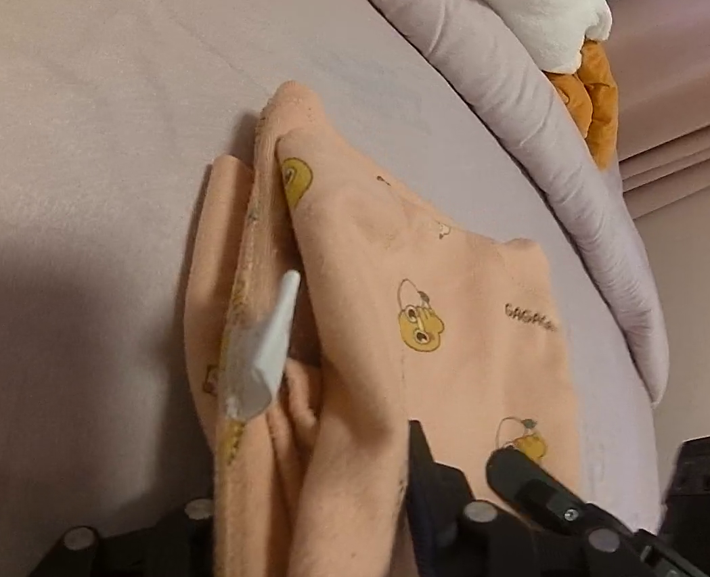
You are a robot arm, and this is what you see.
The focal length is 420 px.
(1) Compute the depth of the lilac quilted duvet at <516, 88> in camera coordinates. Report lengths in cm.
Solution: 36.3
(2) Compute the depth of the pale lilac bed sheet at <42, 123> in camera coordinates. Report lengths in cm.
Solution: 8.5
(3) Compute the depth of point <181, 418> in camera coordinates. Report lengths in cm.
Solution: 9.2
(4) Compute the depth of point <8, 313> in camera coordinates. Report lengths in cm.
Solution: 6.9
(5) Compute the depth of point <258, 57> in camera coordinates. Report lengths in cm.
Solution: 16.3
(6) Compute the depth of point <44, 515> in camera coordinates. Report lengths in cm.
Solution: 6.0
